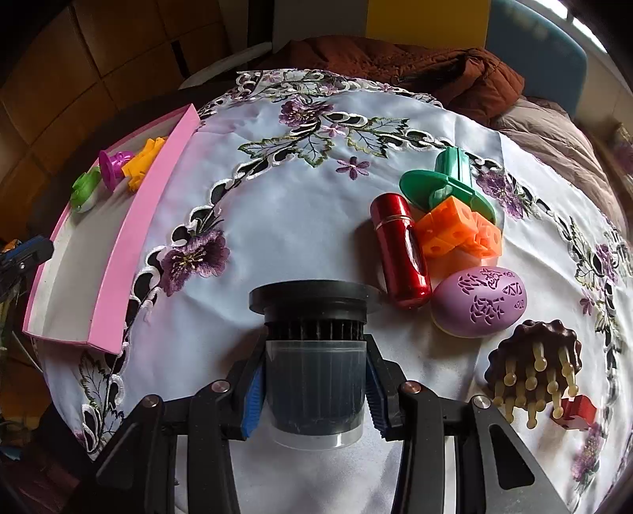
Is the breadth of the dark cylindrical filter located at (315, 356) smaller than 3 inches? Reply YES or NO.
YES
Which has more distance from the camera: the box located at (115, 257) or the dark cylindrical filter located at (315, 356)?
box
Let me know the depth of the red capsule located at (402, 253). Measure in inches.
5.0
